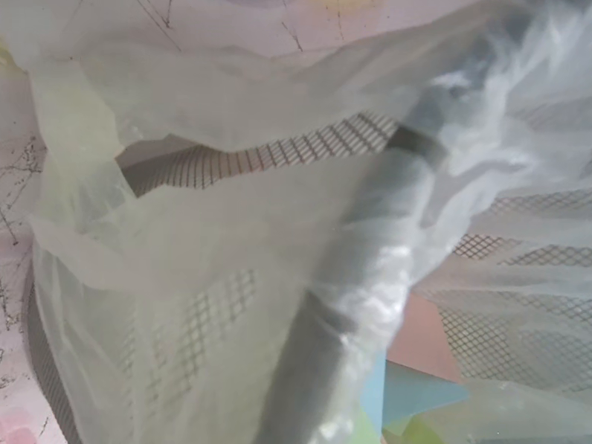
Point (380, 162) is it farther from camera than point (129, 28)?
No
Please determine whether point (541, 259) is closer to the camera than point (21, 323).
Yes
What depth would a depth sensor at the camera report for point (393, 169)? In cm, please. Digits only.
7.7
So how far away from us is point (465, 396) in this picture? In cm, please. Digits only.
25.3
Roughly how far is point (452, 68) from point (380, 162) in the actual scene? In cm, please. Digits only.
1.9
depth from camera for point (452, 68)
In cm, please. Digits only.
8.5
